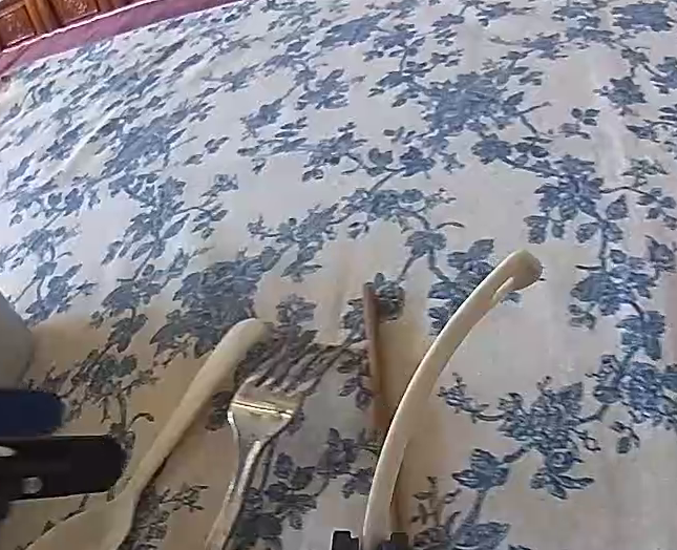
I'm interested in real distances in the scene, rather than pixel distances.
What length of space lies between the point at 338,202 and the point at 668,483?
21.1cm

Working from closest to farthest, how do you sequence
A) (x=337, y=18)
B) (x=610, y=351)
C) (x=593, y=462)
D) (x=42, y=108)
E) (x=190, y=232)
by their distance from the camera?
(x=593, y=462)
(x=610, y=351)
(x=190, y=232)
(x=337, y=18)
(x=42, y=108)

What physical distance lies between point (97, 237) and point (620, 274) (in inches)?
11.49

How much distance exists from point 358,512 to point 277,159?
22.9 centimetres

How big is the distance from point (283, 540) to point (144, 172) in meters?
0.29

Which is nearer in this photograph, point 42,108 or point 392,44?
point 392,44

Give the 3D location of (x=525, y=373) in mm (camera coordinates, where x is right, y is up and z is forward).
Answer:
(68, -34, 226)

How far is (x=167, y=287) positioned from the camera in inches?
12.57

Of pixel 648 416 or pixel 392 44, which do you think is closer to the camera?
pixel 648 416

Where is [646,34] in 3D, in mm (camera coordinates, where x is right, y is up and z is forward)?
(216, 184, 410)

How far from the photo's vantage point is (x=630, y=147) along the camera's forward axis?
311 millimetres

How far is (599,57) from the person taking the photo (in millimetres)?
391

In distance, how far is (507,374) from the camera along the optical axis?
228 mm

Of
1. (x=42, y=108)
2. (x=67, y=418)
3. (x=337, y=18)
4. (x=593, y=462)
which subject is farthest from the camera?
(x=42, y=108)

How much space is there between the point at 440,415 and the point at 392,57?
311mm

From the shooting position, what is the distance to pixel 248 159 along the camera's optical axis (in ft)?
1.27

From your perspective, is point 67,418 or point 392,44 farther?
point 392,44

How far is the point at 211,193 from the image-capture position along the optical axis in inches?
14.67

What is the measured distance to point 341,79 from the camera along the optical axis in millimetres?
442

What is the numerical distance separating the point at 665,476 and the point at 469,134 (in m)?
0.22

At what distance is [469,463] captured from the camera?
20.5cm

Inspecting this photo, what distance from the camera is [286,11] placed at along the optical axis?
0.60 meters

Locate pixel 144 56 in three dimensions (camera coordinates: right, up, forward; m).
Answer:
(-0.195, 0.228, 0.613)
